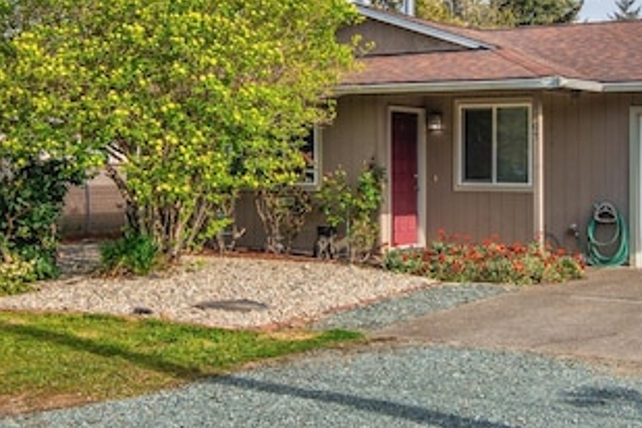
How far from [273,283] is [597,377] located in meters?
5.68

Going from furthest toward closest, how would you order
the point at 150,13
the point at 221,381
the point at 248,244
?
1. the point at 248,244
2. the point at 150,13
3. the point at 221,381

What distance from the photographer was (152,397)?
22.5ft

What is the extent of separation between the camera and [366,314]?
10201 mm

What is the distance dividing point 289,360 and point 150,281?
4542 millimetres

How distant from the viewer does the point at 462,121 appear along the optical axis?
1430 centimetres

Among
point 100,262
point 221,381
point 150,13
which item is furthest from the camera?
point 100,262

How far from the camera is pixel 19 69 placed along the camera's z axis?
10.2m

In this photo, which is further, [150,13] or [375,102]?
[375,102]

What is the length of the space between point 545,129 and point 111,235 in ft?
27.9

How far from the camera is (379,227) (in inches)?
551

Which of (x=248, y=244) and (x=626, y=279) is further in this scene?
(x=248, y=244)

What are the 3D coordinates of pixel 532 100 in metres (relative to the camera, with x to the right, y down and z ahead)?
(2.83, -1.51, 13.24)

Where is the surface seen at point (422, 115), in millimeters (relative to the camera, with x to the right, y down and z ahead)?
(1500, -1454, 14727)

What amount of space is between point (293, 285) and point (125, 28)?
3.54 metres

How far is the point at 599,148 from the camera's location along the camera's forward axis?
13.5 meters

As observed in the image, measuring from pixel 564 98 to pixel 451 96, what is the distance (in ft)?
5.25

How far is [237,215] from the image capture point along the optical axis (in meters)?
15.6

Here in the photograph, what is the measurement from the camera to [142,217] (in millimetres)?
12686

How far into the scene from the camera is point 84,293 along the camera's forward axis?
11.4 meters

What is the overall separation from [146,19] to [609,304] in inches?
224

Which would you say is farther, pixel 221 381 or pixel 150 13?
pixel 150 13

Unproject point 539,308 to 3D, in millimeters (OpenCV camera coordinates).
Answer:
(2229, 966, 10204)
